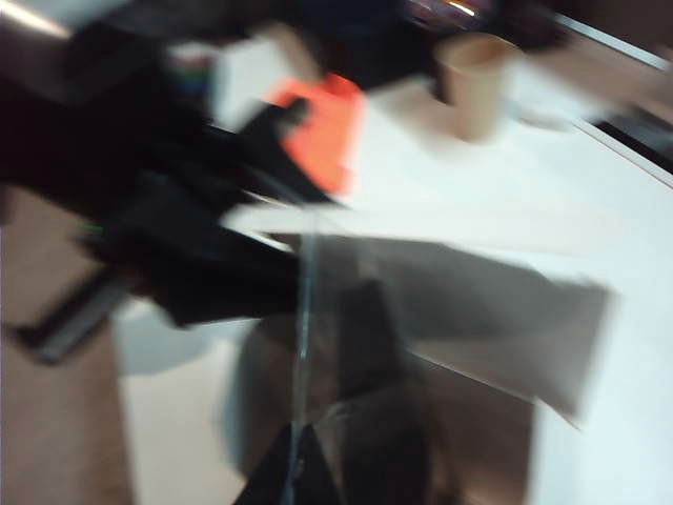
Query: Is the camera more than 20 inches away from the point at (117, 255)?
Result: no
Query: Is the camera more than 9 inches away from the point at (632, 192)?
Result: yes
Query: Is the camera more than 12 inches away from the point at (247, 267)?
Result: no
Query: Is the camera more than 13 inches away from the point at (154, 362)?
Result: yes
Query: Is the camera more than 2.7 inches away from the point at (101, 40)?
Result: yes
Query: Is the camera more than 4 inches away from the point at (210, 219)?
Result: yes
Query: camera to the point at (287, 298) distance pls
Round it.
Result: The point at (287, 298) is at a depth of 7 inches.
